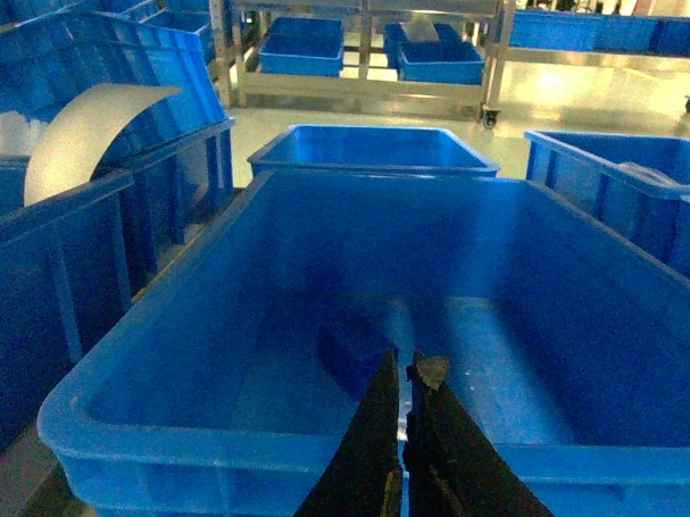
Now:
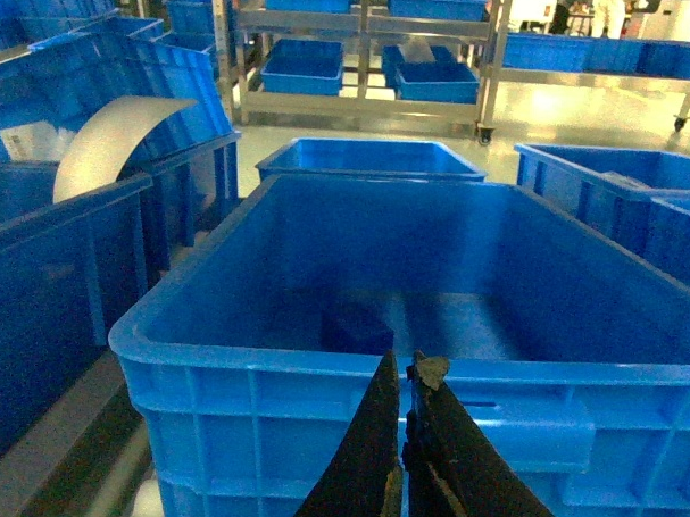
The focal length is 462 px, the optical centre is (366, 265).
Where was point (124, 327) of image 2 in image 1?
[59, 402]
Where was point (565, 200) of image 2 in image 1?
[580, 193]
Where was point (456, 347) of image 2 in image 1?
[464, 360]
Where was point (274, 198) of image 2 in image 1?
[267, 198]
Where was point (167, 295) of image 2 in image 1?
[125, 343]
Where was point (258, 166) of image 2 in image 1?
[250, 160]
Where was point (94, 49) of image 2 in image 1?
[66, 31]
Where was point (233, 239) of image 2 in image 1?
[216, 254]
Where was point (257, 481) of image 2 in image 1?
out of view
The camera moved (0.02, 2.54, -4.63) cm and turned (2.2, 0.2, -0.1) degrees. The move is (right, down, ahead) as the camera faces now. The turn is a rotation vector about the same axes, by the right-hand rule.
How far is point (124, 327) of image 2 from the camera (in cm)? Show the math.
Match in image 1: (59, 402)
Lens distortion: small
Corrected for the turn = (59, 402) rotated by (-2.2, -0.2, 0.1) degrees = (53, 421)
Parallax in y = 421 - 327 = 94 px
Pixels from centre = 421 - 265 = 156 px
Depth = (focal length × move down - pixels from centre × move ahead) / parallax = (462 × 2.54 - 156 × (-4.63)) / 94 = (1173.48 - (-722.28)) / 94 = 1895.76 / 94 = 20.2 cm
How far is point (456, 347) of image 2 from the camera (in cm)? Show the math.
Match in image 1: (464, 360)
Lens distortion: small
Corrected for the turn = (464, 360) rotated by (-2.2, -0.2, 0.1) degrees = (463, 379)
Parallax in y = 379 - 347 = 32 px
Pixels from centre = 379 - 265 = 114 px
Depth = (focal length × move down - pixels from centre × move ahead) / parallax = (462 × 2.54 - 114 × (-4.63)) / 32 = (1173.48 - (-527.82)) / 32 = 1701.3 / 32 = 53.2 cm
